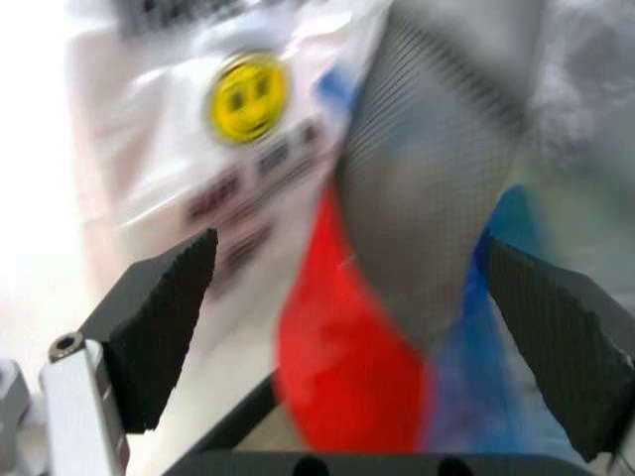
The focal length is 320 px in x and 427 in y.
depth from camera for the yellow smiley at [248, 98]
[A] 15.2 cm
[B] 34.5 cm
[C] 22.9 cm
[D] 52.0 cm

[B] 34.5 cm

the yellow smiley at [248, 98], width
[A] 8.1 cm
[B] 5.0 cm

[A] 8.1 cm

